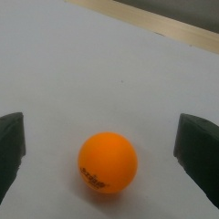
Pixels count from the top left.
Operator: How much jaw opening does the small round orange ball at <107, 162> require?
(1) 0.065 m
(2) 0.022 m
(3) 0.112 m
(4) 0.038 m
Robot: (4)
